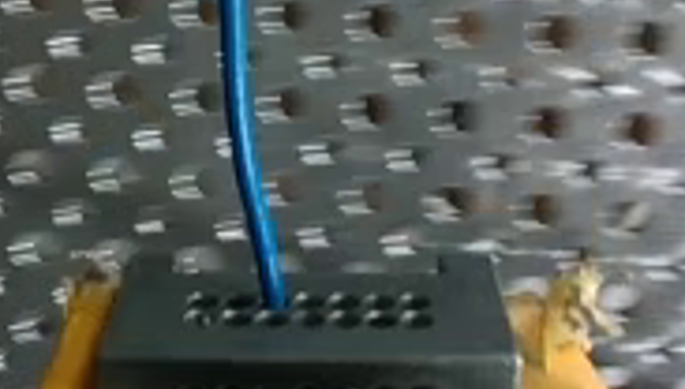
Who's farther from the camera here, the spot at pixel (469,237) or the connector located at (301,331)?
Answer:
spot at pixel (469,237)
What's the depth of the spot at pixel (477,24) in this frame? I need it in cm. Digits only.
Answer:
26.0
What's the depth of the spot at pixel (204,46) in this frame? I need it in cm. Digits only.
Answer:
26.5
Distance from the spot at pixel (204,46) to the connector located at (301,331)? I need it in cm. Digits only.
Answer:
16.2
